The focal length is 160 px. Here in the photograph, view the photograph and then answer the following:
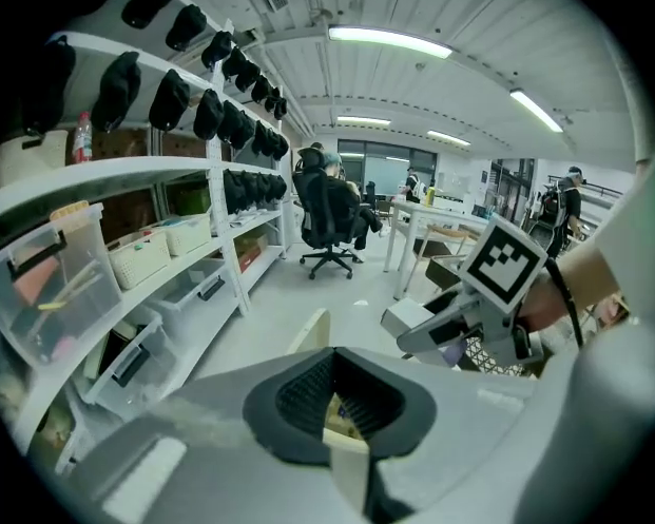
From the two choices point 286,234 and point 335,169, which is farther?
point 286,234

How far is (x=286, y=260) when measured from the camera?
188.6 centimetres

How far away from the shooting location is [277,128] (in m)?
1.307

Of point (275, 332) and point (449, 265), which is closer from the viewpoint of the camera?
point (449, 265)

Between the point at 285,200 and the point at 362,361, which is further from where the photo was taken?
the point at 285,200

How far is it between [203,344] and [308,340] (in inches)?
30.41

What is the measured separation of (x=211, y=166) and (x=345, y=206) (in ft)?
3.254

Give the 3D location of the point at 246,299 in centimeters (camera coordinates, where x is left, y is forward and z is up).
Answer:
(59.8, 107.6, -27.6)

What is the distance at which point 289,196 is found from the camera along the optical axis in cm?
209.9

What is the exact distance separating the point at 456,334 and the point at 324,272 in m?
1.540

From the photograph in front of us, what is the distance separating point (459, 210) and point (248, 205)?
1.613 meters

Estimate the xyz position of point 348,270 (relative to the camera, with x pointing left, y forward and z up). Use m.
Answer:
(-0.231, 1.720, -0.092)

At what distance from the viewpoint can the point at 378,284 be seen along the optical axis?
4.958ft

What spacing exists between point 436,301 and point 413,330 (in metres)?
0.090

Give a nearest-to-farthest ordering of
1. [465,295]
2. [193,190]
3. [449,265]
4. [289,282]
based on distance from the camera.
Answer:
[465,295] < [449,265] < [193,190] < [289,282]

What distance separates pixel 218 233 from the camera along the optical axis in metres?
0.792

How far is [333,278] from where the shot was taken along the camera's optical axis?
1.568 m

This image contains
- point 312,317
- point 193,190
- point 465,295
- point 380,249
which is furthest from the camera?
point 380,249

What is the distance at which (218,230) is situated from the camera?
78.5cm

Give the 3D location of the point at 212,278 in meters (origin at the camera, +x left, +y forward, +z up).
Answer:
(0.562, 0.678, -0.078)

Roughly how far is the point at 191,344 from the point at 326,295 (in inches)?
39.57

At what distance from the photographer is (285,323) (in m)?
1.040

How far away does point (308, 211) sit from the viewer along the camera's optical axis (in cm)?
139.2
